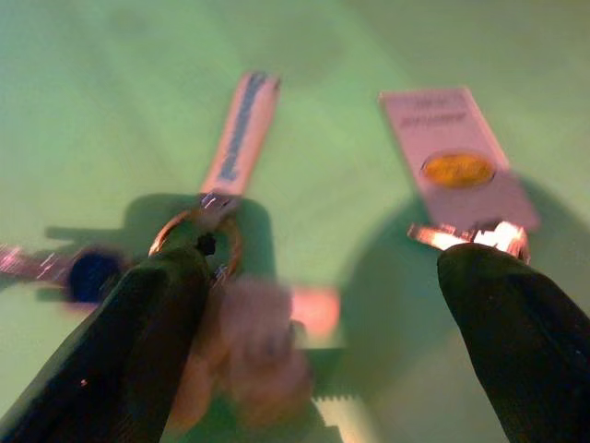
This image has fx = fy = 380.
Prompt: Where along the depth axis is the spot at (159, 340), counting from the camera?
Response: Looks like 6.9 cm.

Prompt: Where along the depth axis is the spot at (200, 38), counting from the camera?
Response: Looks like 18.3 cm.

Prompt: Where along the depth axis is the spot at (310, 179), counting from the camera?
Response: Looks like 16.2 cm.

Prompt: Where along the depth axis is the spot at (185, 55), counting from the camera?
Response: Looks like 17.7 cm.

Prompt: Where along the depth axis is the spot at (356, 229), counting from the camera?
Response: Looks like 15.6 cm.

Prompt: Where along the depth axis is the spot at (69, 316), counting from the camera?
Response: Looks like 11.8 cm.

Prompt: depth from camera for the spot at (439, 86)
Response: The depth is 20.8 cm.

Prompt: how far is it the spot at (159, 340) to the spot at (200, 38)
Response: They're about 16.3 cm apart.

